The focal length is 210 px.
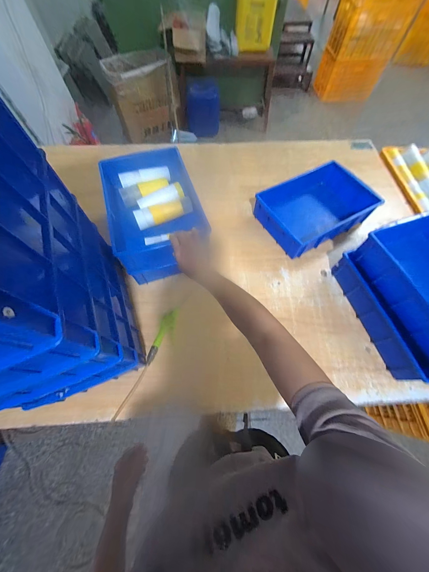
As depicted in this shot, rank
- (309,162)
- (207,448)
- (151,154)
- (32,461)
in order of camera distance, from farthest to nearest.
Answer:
(32,461), (309,162), (151,154), (207,448)

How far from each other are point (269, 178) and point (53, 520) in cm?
207.5

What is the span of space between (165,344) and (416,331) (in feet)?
2.307

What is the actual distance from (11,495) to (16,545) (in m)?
0.222

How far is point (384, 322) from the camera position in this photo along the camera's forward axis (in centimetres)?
60.4

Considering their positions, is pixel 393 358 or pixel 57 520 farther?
pixel 57 520

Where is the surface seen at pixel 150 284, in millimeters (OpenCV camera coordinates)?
(-223, -6, 725)

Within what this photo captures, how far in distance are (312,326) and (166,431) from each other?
537 millimetres

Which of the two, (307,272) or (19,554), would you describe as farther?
(19,554)

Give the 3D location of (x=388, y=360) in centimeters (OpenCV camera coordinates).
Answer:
(52.5, 22.5, 63.4)

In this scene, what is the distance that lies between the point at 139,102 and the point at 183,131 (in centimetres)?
49.4

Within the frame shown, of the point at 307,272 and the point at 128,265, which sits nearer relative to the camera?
the point at 128,265

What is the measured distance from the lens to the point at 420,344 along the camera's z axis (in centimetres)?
56.1

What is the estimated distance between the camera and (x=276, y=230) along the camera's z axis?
77.6 centimetres

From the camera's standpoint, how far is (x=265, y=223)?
80.0 centimetres

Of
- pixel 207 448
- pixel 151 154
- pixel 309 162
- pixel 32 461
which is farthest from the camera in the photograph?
pixel 32 461

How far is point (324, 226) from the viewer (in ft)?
2.743

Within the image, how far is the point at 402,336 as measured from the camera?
0.599 meters

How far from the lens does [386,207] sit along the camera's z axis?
3.218ft

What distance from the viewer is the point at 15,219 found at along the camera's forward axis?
0.251 metres

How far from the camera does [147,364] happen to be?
614 mm

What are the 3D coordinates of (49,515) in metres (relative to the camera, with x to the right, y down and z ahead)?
(-0.878, 1.217, 1.113)

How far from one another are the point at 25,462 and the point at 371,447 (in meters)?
2.131
